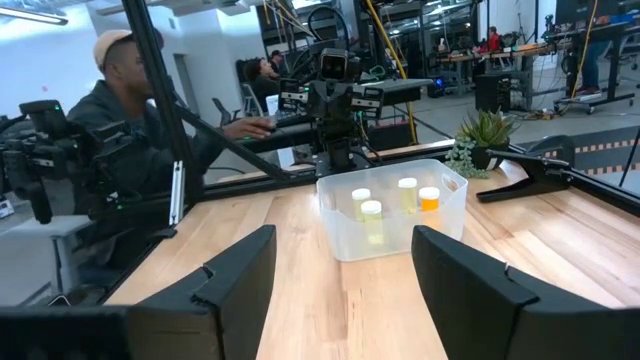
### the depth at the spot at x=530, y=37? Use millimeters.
about 3899 mm

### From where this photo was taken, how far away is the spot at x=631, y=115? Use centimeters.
about 311.0 cm

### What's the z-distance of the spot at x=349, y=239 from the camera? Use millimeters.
about 422 mm

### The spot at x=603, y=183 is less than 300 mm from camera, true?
no

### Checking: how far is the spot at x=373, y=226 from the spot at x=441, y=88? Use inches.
about 195.6 in

